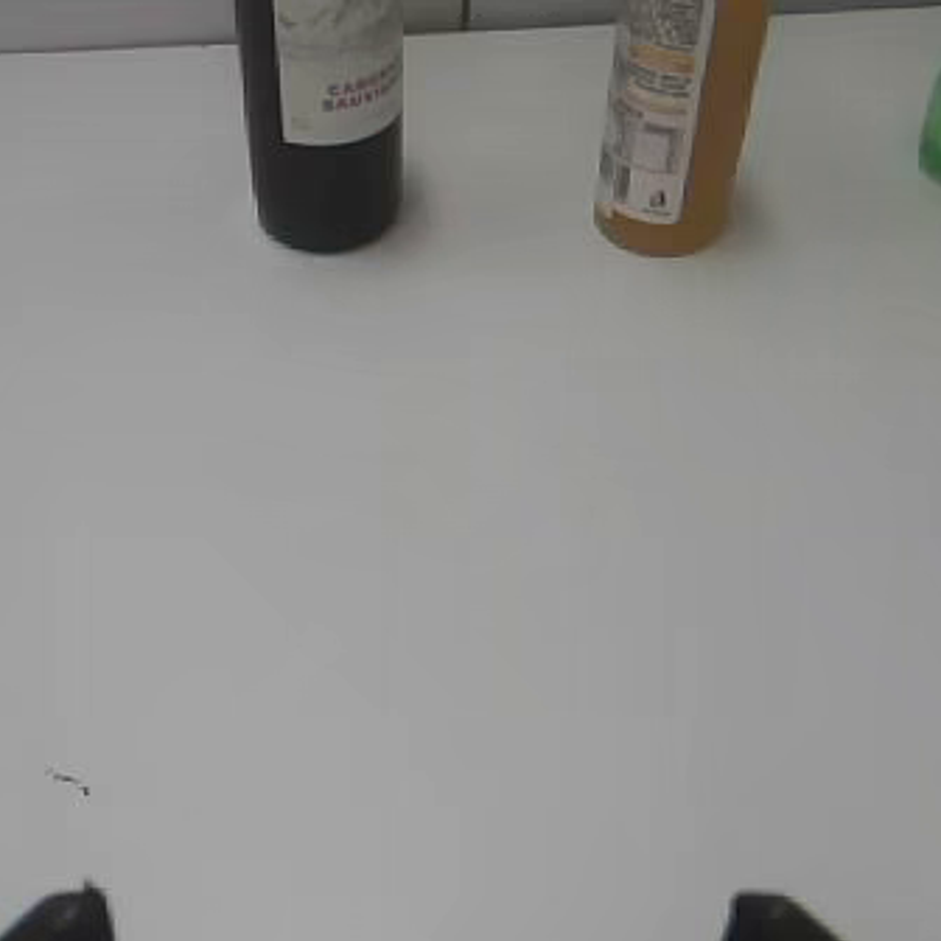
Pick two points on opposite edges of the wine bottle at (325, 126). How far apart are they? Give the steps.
Actual size: about 5.7 cm
Endpoints: (247, 126), (399, 126)
Size in the image = 399 - 247 = 152 px
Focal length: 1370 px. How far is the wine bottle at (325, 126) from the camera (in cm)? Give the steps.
Depth = focal length * actual size / size in the image = 1370 * 5.7 / 152 = 51.4 cm
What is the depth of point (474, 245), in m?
0.554
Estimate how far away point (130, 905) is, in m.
0.365
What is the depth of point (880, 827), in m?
0.378
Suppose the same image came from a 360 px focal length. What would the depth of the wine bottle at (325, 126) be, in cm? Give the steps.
Depth = focal length * actual size / size in the image = 360 * 5.7 / 152 = 13.5 cm
